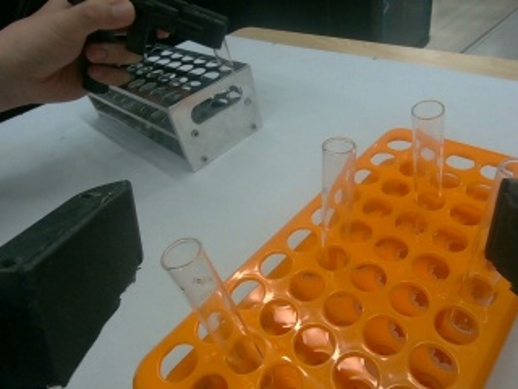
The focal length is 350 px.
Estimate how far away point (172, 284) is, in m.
0.258
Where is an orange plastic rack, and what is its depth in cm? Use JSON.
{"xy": [347, 316], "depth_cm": 17.1}
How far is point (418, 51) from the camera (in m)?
0.546
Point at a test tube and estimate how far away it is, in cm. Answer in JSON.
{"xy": [186, 263], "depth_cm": 11.6}
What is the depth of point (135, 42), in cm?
30.9
